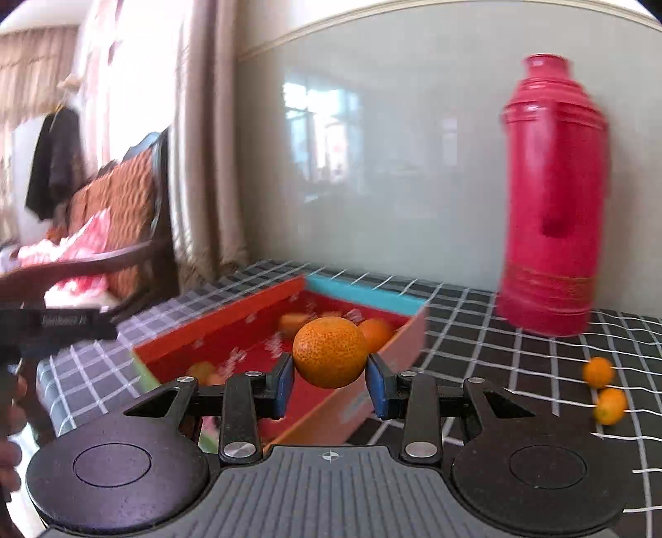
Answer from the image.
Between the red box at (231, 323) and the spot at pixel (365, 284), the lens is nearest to the red box at (231, 323).
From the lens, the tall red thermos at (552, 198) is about 25.5 cm away.
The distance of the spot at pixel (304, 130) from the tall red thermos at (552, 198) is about 49.7 cm.
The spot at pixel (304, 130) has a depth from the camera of 58.6 cm.
